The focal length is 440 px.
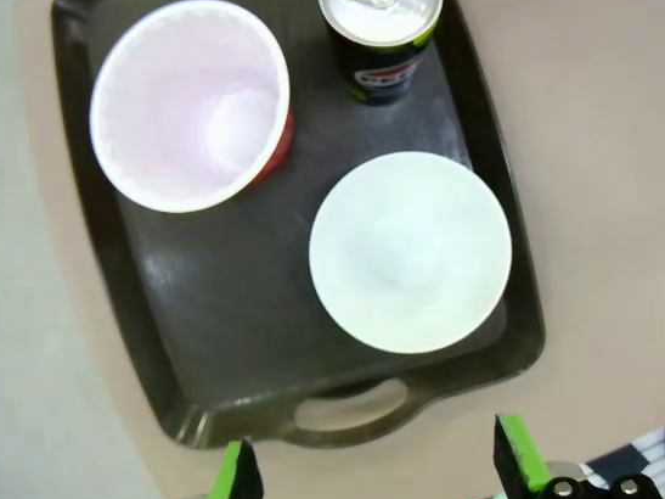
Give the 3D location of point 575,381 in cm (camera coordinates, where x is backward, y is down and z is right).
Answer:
(-31.8, 10.9, 20.3)

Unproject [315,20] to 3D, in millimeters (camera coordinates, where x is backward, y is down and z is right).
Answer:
(-271, -155, -12)

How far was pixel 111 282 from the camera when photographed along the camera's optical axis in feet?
0.929

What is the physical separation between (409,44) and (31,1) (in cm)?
31.7

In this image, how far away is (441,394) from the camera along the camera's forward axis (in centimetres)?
29.3

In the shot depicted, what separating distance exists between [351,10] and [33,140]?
0.867 feet

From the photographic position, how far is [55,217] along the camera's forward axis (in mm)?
291

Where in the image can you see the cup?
[191, 104]

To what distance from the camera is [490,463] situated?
1.065 feet

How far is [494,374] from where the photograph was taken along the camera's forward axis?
0.946 ft

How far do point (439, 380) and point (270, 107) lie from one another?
0.221 m

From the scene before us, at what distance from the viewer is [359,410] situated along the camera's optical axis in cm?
31.1

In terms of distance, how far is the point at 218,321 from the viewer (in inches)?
11.82

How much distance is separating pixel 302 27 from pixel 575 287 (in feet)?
0.910

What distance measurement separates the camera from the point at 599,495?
0.079 m
